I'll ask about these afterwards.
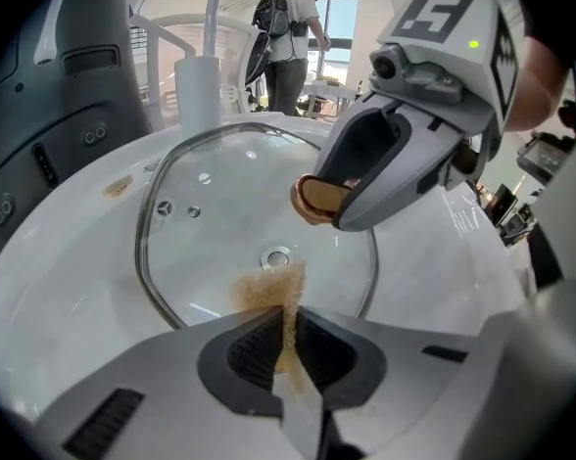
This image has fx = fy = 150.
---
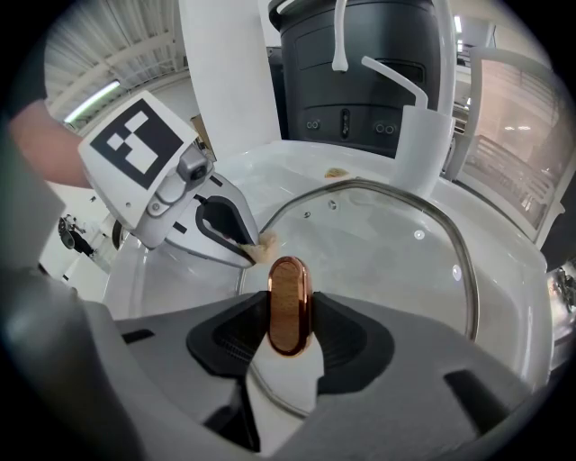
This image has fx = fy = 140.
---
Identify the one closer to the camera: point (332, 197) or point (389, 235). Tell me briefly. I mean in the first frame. Going with point (332, 197).
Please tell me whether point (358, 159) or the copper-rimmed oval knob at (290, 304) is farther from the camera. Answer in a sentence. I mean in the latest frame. The farther one is point (358, 159).
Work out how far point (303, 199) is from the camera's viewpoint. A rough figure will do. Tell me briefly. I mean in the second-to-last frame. Looks like 100mm.
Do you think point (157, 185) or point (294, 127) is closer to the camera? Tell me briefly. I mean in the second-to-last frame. Point (157, 185), by the look of it.
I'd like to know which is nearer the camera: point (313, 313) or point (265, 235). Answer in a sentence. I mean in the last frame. Point (313, 313) is nearer the lens.
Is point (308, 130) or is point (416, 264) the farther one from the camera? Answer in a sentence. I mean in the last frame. I think point (308, 130).
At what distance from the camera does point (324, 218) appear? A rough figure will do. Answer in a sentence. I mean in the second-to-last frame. That's 103mm.
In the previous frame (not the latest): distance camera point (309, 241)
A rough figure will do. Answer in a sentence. Point (309, 241) sits about 258mm away.
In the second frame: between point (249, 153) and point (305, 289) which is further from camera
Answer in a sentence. Point (249, 153) is the farther one.
